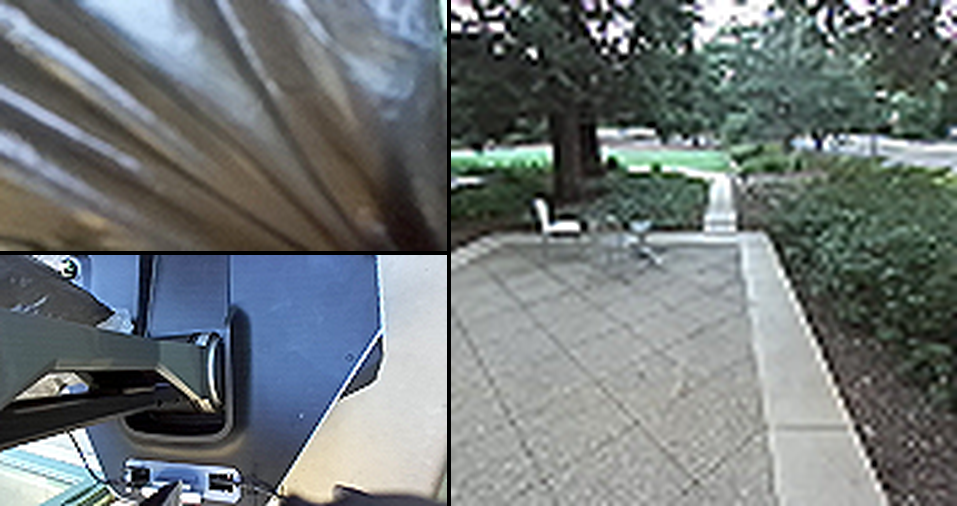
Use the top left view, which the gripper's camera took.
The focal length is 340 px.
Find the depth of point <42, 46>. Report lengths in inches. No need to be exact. 3 inches.
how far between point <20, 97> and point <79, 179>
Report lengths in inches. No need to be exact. 1 inch.
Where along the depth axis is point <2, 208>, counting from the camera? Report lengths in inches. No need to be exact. 4 inches.
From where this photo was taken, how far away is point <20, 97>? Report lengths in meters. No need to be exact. 0.09 meters.
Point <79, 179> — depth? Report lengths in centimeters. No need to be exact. 10 centimeters.
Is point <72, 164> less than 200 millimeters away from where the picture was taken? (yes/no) Yes.
